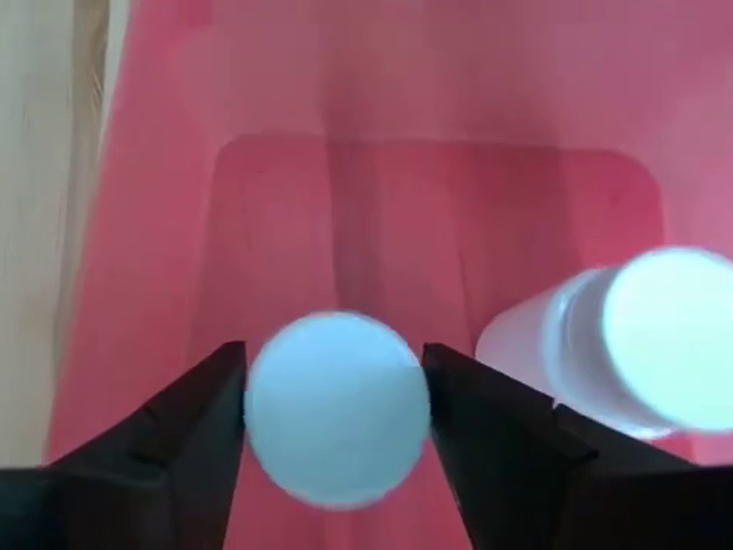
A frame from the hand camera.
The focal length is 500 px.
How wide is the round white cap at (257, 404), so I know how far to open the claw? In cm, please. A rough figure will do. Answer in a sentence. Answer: The true width of the round white cap at (257, 404) is 4 centimeters.
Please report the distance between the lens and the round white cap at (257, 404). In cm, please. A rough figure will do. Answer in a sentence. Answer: In this image, the depth of the round white cap at (257, 404) is roughly 9 centimeters.
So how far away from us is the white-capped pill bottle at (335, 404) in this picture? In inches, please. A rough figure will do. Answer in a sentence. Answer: The distance from the camera to the white-capped pill bottle at (335, 404) is 4 inches.
